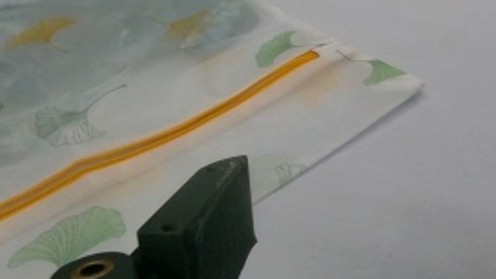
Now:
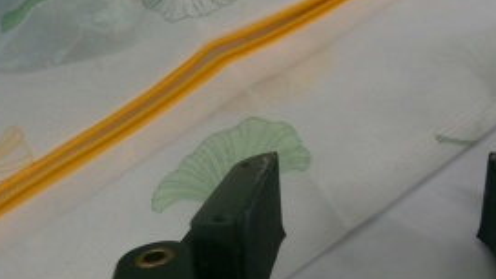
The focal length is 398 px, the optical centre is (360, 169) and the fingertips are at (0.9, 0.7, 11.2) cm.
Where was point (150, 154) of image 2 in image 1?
[16, 231]
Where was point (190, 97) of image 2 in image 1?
[56, 195]
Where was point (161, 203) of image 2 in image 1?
[16, 262]
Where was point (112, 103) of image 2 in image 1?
out of view
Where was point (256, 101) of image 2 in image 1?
[100, 197]
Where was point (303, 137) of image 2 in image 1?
[124, 217]
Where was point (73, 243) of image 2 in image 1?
out of view
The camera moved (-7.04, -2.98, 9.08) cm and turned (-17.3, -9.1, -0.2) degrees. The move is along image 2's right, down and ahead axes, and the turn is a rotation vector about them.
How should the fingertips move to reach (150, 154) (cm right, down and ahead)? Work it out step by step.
Match in image 1: (16, 231)
Lens distortion: small
Without the rotation = (16, 231) rotated by (17.3, 9.1, 0.2) degrees = (114, 109)
Disparity in y = 109 - 154 = -45 px
Pixels from centre = 109 - 169 = -60 px
Depth = (focal length * move down - pixels from centre * move ahead) / disparity = (398 * (-2.98) - (-60) * 9.08) / (-45) = (-1186.04 - (-544.8)) / (-45) = -641.24 / (-45) = 14.2 cm
Right of the camera = (x - centre x) * depth / focal length = (150 - 360) * 14.2 / 398 = -7.5 cm
Down from the camera = (y - centre y) * depth / focal length = (154 - 169) * 14.2 / 398 = -0.5 cm
Offset = (right, down, depth) - fingertips = (-7.5, -0.5, 14.2) - (0.9, 0.7, 11.2) = (-8.4, -1.2, 3.0) cm
Would the fingertips close on that exact spot? no
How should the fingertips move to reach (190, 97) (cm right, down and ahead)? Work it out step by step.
Match in image 1: (56, 195)
Lens distortion: small
Without the rotation = (56, 195) rotated by (17.3, 9.1, 0.2) degrees = (140, 75)
Disparity in x = 140 - 190 = -50 px
Pixels from centre = 140 - 360 = -220 px
Depth = (focal length * move right - pixels from centre * move ahead) / disparity = (398 * (-7.04) - (-220) * 9.08) / (-50) = (-2801.92 - (-1997.6)) / (-50) = -804.32 / (-50) = 16.1 cm
Right of the camera = (x - centre x) * depth / focal length = (190 - 360) * 16.1 / 398 = -6.9 cm
Down from the camera = (y - centre y) * depth / focal length = (97 - 169) * 16.1 / 398 = -2.9 cm
Offset = (right, down, depth) - fingertips = (-6.9, -2.9, 16.1) - (0.9, 0.7, 11.2) = (-7.8, -3.6, 4.9) cm
Would the fingertips close on that exact spot? no
